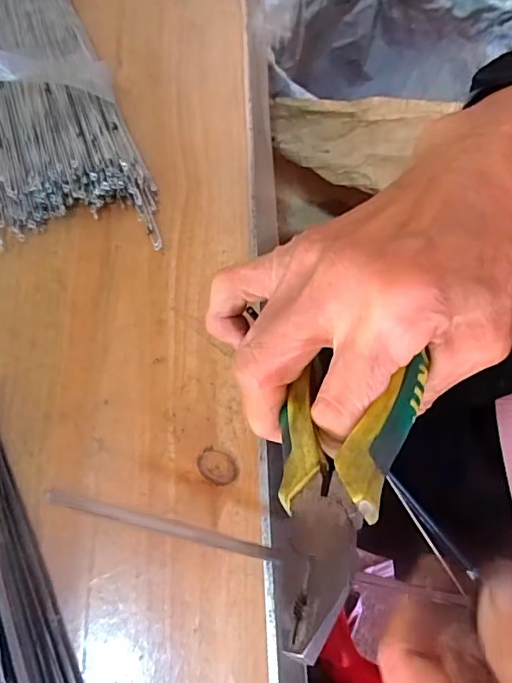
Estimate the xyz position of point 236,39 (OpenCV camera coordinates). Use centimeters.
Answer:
(-1.6, -19.3, 34.7)

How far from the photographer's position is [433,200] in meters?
0.188

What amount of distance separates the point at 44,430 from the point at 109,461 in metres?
0.037

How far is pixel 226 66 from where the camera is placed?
0.338 metres

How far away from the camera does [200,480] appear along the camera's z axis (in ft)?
0.765

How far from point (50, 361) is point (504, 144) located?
22.0 cm

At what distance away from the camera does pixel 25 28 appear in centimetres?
30.8

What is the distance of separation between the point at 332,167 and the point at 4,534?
1.151 ft

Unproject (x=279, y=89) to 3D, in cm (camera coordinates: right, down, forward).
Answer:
(1.5, -20.0, 42.9)

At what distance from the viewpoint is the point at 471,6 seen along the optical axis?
0.578 m

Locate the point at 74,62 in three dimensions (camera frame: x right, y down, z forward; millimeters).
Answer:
(-109, -162, 302)

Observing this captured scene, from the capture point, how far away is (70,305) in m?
0.264

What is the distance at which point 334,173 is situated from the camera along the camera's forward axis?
418mm

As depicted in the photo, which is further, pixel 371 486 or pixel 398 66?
pixel 398 66

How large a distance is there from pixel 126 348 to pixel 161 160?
119 mm

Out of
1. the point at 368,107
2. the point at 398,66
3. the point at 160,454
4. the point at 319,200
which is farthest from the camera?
the point at 398,66

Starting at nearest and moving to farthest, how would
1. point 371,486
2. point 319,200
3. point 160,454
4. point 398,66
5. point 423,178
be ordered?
point 371,486
point 423,178
point 160,454
point 319,200
point 398,66

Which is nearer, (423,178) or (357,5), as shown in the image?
(423,178)

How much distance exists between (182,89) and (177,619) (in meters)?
0.306

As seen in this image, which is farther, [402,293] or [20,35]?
[20,35]

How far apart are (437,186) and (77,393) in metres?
0.184

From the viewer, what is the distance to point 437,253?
0.170 m

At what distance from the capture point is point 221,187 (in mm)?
303
